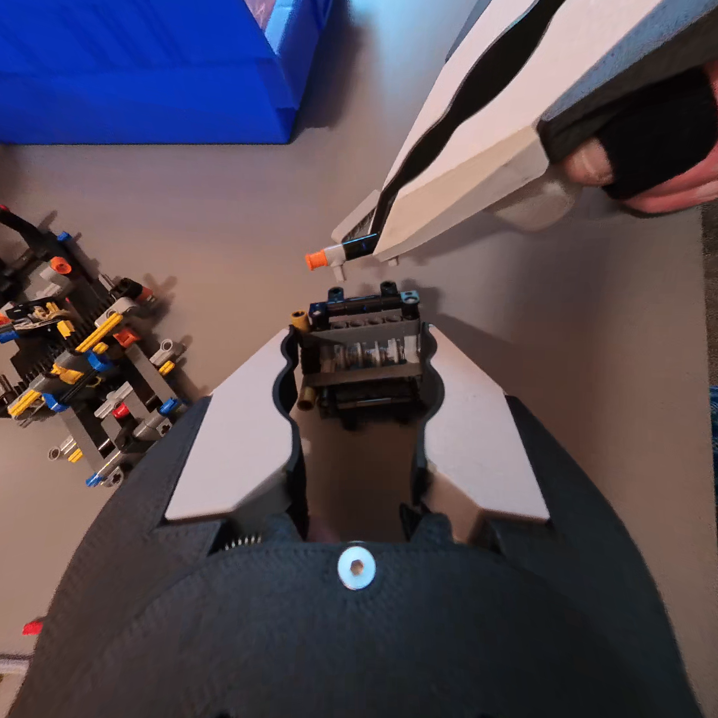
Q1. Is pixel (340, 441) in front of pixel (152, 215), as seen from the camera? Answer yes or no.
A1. Yes

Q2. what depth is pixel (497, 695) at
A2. 3.8 cm

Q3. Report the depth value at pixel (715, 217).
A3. 86.7 cm

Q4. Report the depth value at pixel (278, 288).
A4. 17.5 cm

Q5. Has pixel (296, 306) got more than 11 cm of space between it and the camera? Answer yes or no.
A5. Yes

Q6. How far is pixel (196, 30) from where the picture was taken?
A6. 14.1 cm

